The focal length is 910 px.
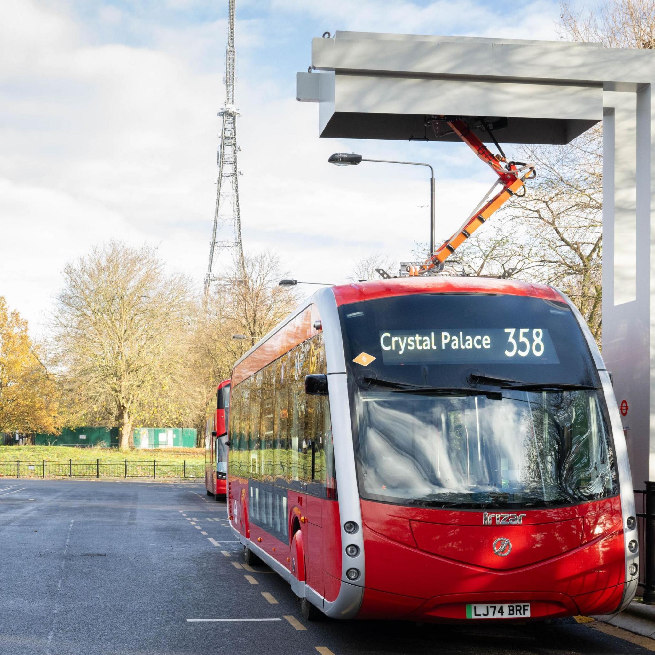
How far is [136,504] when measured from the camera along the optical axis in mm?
29188

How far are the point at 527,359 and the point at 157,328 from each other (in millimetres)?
50682

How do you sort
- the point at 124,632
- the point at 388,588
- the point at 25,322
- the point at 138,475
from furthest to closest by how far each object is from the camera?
the point at 25,322 → the point at 138,475 → the point at 124,632 → the point at 388,588

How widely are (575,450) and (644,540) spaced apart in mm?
2756

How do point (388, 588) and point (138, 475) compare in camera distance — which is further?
point (138, 475)

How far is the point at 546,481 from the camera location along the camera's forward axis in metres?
7.50

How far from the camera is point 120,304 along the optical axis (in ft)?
184

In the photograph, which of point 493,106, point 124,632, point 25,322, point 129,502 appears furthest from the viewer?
point 25,322

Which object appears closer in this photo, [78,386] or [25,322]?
[78,386]

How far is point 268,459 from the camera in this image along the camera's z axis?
11.9m

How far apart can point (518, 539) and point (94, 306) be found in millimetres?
50894

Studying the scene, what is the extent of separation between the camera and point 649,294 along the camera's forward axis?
35.2ft

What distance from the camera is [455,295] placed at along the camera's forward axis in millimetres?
8180

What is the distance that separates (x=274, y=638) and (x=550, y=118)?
760 centimetres

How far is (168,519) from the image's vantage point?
23375 mm

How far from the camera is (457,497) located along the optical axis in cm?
733

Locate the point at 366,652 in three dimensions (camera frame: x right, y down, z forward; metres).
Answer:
(0.33, 2.81, 7.92)

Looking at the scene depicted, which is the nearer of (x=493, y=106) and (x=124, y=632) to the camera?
(x=124, y=632)

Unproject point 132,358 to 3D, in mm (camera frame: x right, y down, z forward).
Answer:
(-12137, 1918, 56875)

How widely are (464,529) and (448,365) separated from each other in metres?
1.38

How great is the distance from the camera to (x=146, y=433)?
253 feet

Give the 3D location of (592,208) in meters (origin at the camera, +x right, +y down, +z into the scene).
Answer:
(6.25, -2.80, 21.59)

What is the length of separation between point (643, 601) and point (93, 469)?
1774 inches
